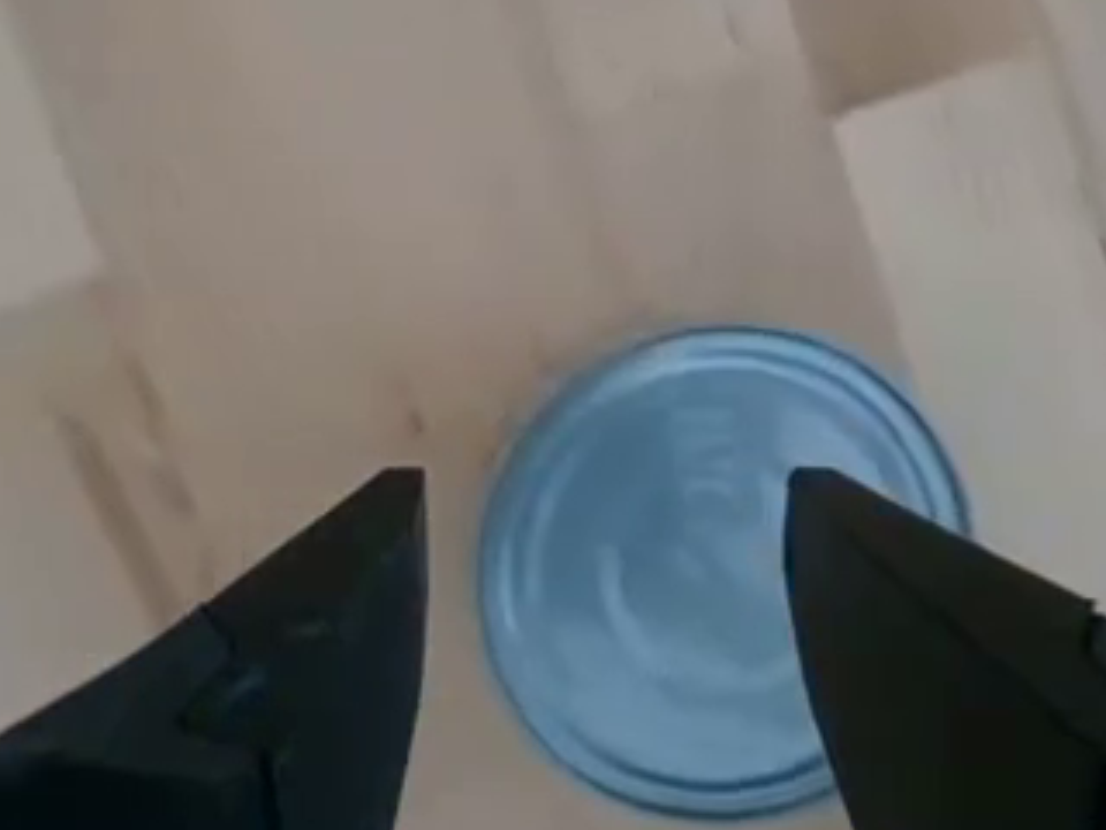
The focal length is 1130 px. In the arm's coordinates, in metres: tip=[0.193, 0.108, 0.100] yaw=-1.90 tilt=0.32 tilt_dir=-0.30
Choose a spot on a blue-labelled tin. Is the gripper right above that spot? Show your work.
Blue-labelled tin: pixel (637, 503)
Where the gripper would land: (577, 415)
Error right in the image ≈ 0.011 m
Error up in the image ≈ -0.015 m
Image right, in the arm's axes = (cos(yaw), sin(yaw)) = (cos(-1.90), sin(-1.90)) = (-0.323, -0.946)
Image up, in the arm's axes = (-sin(yaw), cos(yaw)) = (0.946, -0.323)
Move = error right × image right + error up × image up = 0.011 × (-0.323, -0.946) + (-0.015) × (0.946, -0.323) = (-0.018, -0.006) m
New position = tip + move = (0.193, 0.108) + (-0.018, -0.006) = (0.175, 0.102) m
Length of the move = √((-0.018)² + (-0.006)²) = 0.019 m
Lined up (within 0.02 m)? 0.019 < 0.02, so yes
